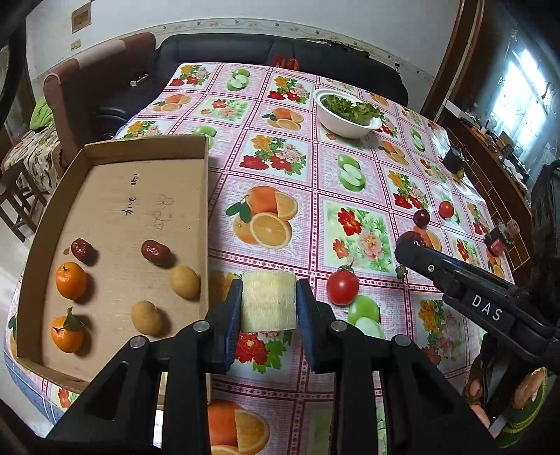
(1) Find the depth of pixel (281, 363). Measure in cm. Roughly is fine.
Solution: 16 cm
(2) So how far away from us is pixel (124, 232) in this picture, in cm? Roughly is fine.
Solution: 20 cm
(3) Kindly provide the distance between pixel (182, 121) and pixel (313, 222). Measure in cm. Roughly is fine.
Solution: 29 cm
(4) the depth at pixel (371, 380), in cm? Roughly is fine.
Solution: 5 cm
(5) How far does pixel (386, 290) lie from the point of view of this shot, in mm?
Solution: 212 mm
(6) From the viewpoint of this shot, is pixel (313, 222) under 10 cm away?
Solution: no
